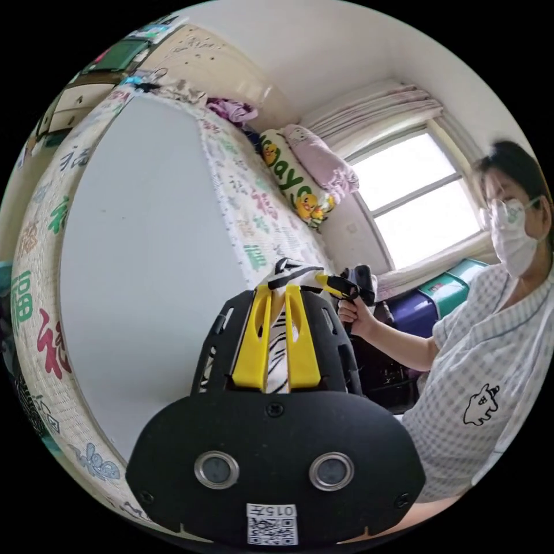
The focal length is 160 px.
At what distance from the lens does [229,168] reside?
0.60 m

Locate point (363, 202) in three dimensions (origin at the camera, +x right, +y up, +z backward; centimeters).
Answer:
(79.9, 74.9, -130.1)

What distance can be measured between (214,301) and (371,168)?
6.369ft

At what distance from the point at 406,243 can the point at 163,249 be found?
1809mm

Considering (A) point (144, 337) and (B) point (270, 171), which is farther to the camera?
(B) point (270, 171)

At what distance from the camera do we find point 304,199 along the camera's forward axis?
0.99 m

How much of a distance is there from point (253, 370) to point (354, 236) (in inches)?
60.66

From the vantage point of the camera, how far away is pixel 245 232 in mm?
514

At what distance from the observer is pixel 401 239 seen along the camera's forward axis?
4.222 ft

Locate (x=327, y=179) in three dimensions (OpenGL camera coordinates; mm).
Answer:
(307, 651, -884)

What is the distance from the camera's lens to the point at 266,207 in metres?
0.73

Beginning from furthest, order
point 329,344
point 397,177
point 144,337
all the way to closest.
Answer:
point 397,177, point 144,337, point 329,344

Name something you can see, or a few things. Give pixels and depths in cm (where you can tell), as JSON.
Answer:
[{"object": "striped short sleeve", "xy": [279, 340]}, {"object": "grey worktop", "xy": [143, 259], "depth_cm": 22.2}]

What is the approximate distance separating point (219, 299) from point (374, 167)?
76.51 inches

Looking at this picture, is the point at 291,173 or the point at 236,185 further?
the point at 291,173

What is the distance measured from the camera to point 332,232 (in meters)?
1.43

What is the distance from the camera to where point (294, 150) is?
955mm

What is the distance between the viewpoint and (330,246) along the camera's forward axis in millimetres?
1455
